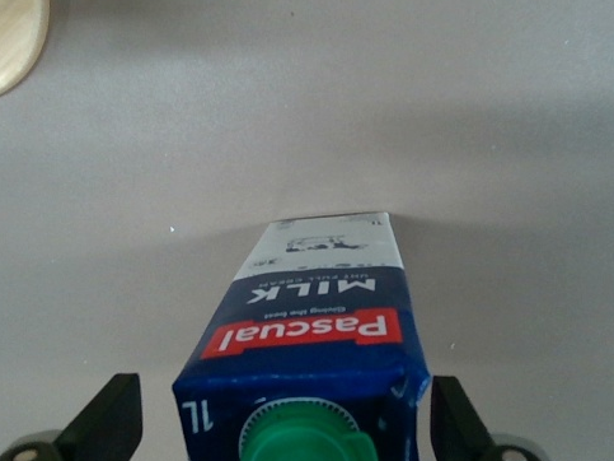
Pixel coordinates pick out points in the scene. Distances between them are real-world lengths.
measured distance the point at (296, 38) to the point at (188, 101)	7.5 cm
the point at (595, 331) to the point at (95, 138) dist	34.5 cm
the point at (505, 75)–the point at (220, 329) distance	22.6 cm
the point at (505, 75) observed depth	28.3 cm
